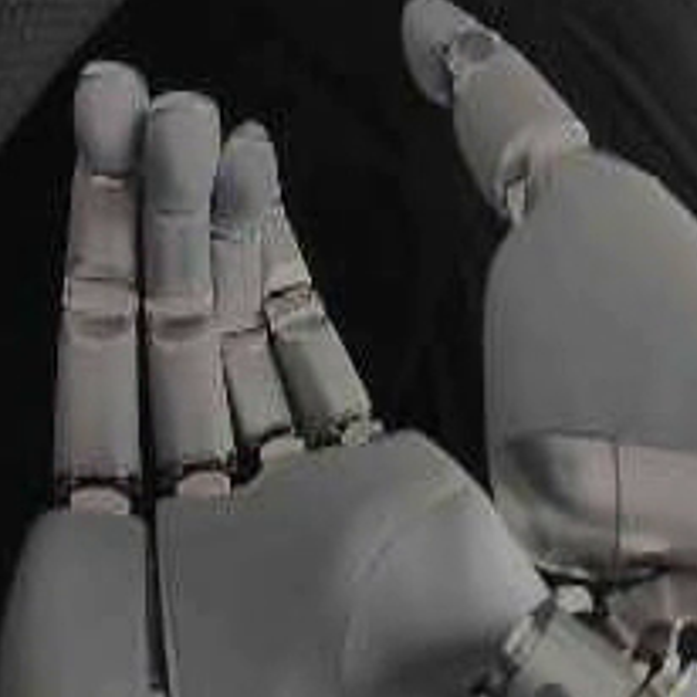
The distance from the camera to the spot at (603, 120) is 845 mm.
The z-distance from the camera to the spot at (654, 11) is 952 mm.
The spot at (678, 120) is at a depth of 943 mm.
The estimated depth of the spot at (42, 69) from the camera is 196 mm.
